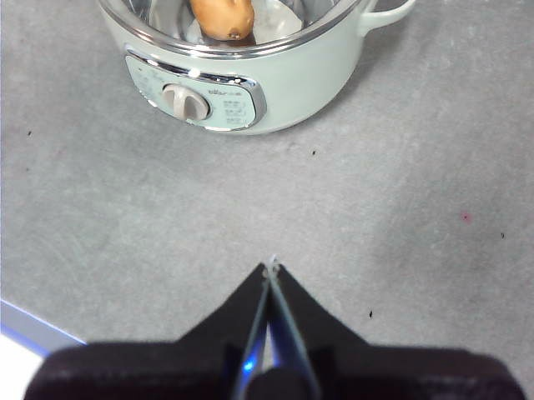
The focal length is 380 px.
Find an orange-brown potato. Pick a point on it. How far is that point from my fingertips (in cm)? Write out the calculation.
Where the fingertips would meet: at (273, 271), depth ≈ 13.4 cm
Orange-brown potato: at (224, 16), depth ≈ 33.4 cm
Forward = object depth − fingertip depth = 33.4 − 13.4 = 20.0 cm
Right of the fingertips ≈ -4.4 cm
Down from the fingertips ≈ -18.8 cm
Total distance = √(forward² + right² + down²) = √(20.0² + (-4.4)² + (-18.8)²) = 27.8 cm
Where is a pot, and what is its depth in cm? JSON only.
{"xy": [275, 83], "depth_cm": 30.0}
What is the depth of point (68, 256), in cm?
36.1
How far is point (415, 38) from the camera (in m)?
0.43
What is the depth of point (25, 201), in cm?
37.9
